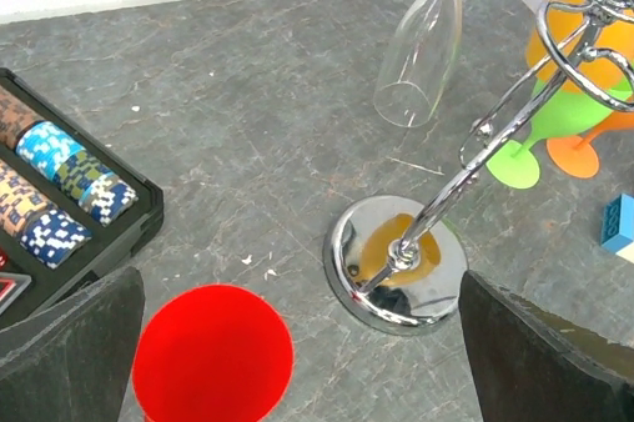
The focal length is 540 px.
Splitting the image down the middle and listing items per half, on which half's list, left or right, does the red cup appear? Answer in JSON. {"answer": "left"}
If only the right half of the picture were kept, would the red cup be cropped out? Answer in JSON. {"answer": "yes"}
